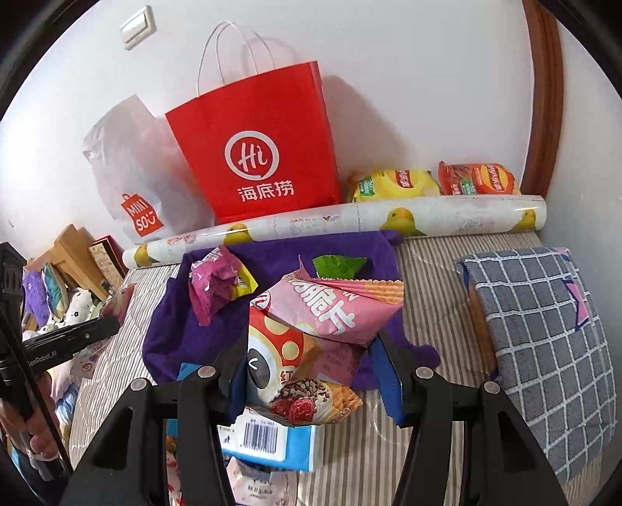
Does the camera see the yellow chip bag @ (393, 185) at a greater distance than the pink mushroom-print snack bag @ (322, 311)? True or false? True.
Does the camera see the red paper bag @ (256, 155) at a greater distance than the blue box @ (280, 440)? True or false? True.
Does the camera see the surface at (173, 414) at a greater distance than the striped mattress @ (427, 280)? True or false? False.
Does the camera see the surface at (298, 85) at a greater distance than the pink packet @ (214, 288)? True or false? False.
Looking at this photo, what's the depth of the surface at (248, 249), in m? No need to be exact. Around 0.37 meters.
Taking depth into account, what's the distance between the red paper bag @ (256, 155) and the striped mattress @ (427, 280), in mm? Around 300 millimeters.
